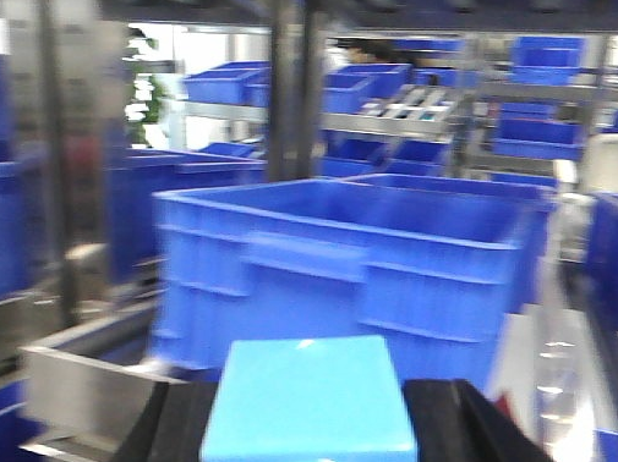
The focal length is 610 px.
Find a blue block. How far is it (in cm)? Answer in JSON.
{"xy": [310, 451], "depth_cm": 8.9}
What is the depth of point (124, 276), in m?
0.766
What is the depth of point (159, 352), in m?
0.615
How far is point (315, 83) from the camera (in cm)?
107.2
